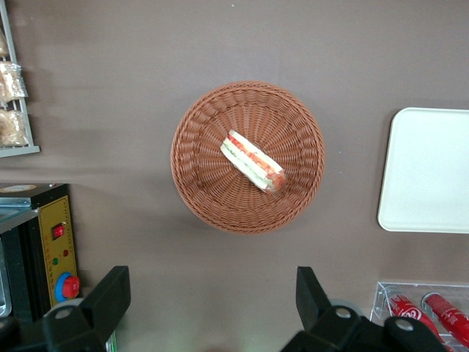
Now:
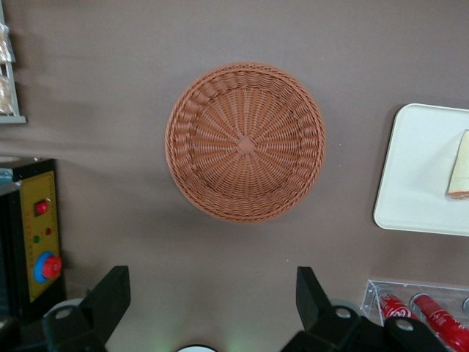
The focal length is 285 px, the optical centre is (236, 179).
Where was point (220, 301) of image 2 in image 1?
[233, 311]
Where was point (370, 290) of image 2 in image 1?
[380, 292]
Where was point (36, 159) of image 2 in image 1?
[51, 185]
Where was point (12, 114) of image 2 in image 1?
[26, 145]
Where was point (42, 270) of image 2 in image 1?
[62, 290]
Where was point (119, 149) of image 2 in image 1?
[127, 171]
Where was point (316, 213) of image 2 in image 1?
[321, 219]
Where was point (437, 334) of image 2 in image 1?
[449, 333]
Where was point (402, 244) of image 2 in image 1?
[409, 245]
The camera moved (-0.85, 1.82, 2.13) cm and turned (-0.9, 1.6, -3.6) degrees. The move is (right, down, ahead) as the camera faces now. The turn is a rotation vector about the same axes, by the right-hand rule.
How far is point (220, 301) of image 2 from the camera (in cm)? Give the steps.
Match in image 1: (233, 311)
Lens distortion: small
Corrected for the turn = (233, 311) rotated by (0.9, -1.6, 3.6) degrees = (217, 305)
Parallax in y = 305 - 301 = 4 px, too small to triangulate
Depth by eye ≈ 65.4 cm
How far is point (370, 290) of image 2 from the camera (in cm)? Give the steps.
Match in image 1: (380, 292)
Lens distortion: small
Corrected for the turn = (380, 292) rotated by (0.9, -1.6, 3.6) degrees = (362, 294)
Parallax in x = 362 - 370 = -8 px, too small to triangulate
Depth by eye ≈ 65.9 cm
